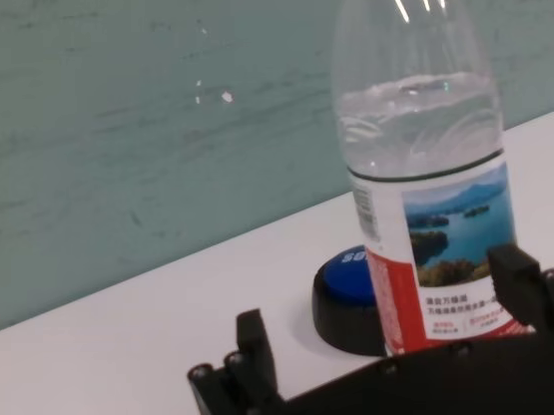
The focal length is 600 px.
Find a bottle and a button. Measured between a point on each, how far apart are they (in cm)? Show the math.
Bottle: at (424, 151), depth ≈ 22.2 cm
Button: at (347, 290), depth ≈ 34.0 cm
Gap in the image plane ≈ 7.2 cm
Depth gap = 34.0 - 22.2 = 11.8 cm
Distance = √(gap in the image plane² + depth gap²) = √(7.2² + 11.8²) = 13.8 cm
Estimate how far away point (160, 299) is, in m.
0.463
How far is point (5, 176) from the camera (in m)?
0.460
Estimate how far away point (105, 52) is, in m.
0.469
